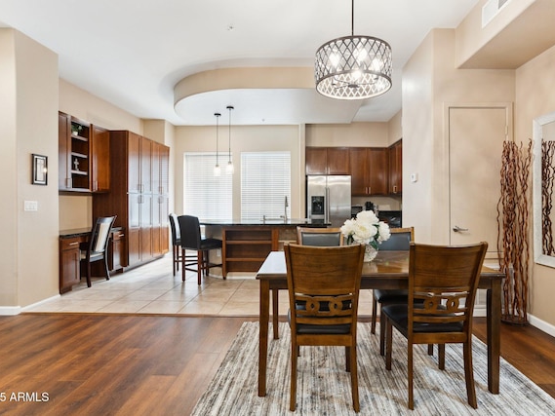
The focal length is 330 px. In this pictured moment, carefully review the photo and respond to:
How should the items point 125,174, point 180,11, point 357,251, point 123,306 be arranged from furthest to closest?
point 125,174 → point 123,306 → point 180,11 → point 357,251

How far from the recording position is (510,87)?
3.31m

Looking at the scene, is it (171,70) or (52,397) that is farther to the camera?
(171,70)

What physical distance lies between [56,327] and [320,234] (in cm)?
261

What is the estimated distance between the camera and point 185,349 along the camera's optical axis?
2696 mm

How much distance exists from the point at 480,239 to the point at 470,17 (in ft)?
7.05

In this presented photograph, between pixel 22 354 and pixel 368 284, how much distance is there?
2692 mm

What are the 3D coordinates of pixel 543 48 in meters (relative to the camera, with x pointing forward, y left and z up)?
(2.83, -2.34, 1.41)

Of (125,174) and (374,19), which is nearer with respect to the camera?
(374,19)

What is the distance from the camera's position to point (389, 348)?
7.35 feet

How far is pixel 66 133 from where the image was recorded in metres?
4.57

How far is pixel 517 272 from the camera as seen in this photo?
3.09m

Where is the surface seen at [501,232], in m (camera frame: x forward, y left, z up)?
(3.27, -2.26, -0.25)

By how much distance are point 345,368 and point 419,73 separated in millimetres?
3226

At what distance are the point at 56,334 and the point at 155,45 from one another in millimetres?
3183

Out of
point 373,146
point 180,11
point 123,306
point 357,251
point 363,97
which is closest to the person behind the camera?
point 357,251

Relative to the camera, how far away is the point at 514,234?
121 inches

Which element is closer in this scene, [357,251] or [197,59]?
[357,251]

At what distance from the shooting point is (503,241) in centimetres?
311

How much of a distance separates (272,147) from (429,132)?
437cm

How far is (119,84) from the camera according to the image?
16.9 feet

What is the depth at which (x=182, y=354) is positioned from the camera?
8.57 feet

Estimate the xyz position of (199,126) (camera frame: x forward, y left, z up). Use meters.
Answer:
(7.68, 1.77, 1.87)
